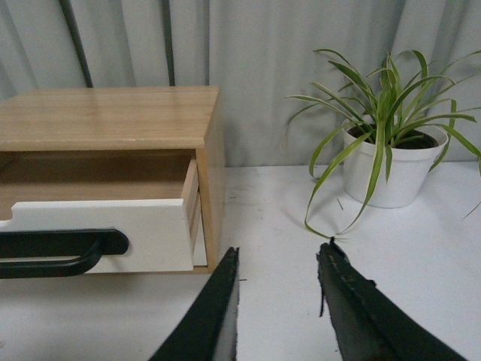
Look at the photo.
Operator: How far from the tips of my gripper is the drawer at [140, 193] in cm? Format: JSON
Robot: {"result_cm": 30.4}
